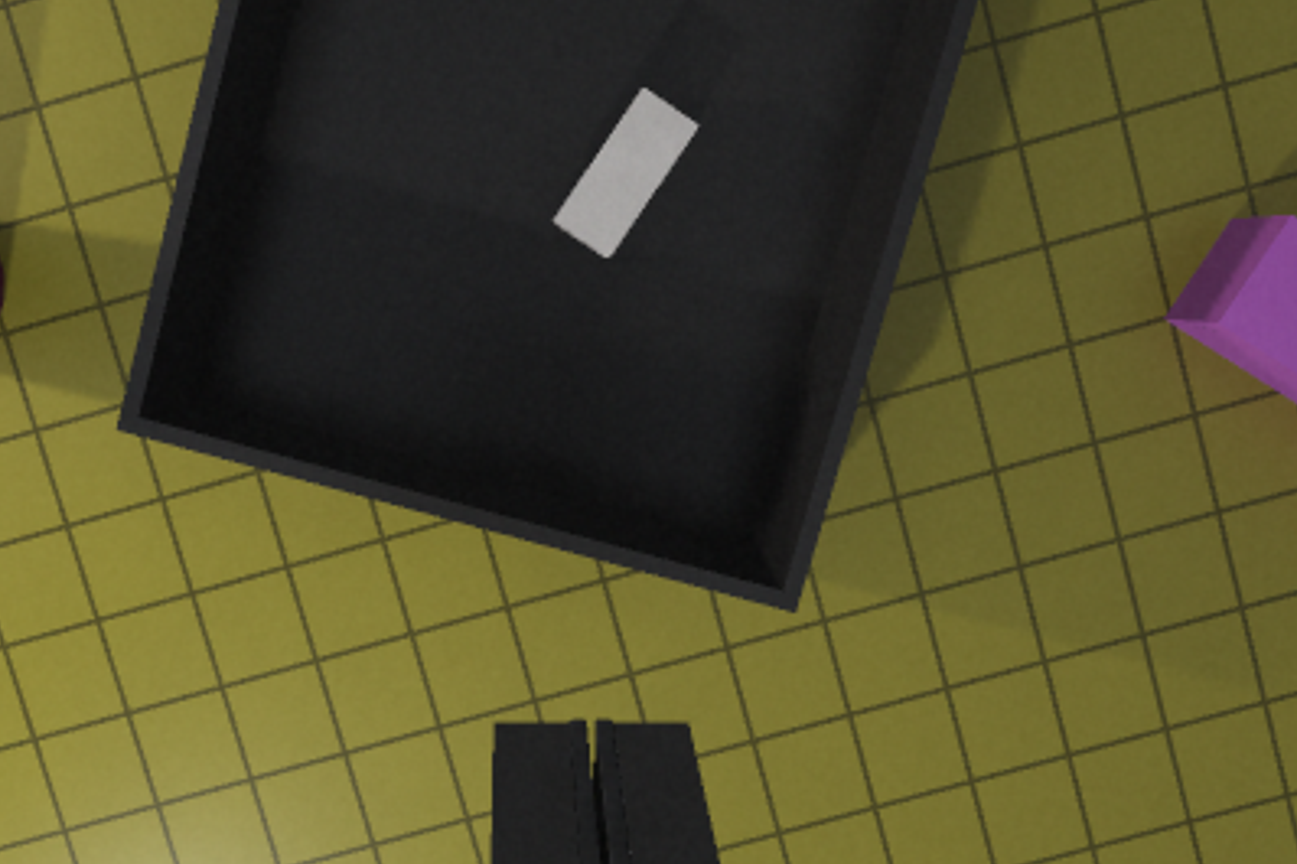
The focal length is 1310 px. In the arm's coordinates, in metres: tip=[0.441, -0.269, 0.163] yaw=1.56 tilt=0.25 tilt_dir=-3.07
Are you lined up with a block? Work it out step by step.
Block: pixel (627, 174)
Spot straight below the gripper: (558, 473)
Error right in the image: about 0.018 m
Error up in the image: about 0.087 m
Image right, in the arm's axes = (cos(yaw), sin(yaw)) = (cos(1.56), sin(1.56)) = (0.011, 1.000)
Image up, in the arm's axes = (-sin(yaw), cos(yaw)) = (-1.000, 0.011)
Move = error right * image right + error up * image up = 0.018 * (0.011, 1.000) + 0.087 * (-1.000, 0.011) = (-0.087, 0.019) m
Goal = tip + move = (0.441, -0.269) + (-0.087, 0.019) = (0.354, -0.250) m
Length of the move = sqrt((-0.087)^2 + 0.019^2) = 0.089 m
Lined up (within 0.02 m)? 0.089 >= 0.02, so no
